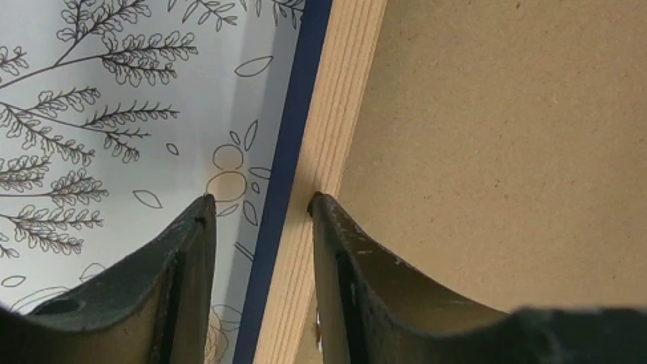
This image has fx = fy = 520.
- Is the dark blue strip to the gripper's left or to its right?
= right
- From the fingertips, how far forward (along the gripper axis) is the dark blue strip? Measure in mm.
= 33
